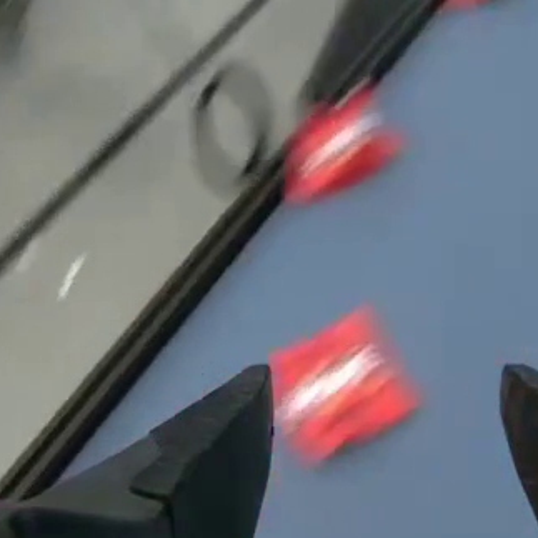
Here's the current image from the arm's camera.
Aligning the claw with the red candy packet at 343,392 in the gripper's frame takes 0.3 inches to the left and 4.1 inches down.
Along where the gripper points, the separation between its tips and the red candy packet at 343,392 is 7.4 inches.
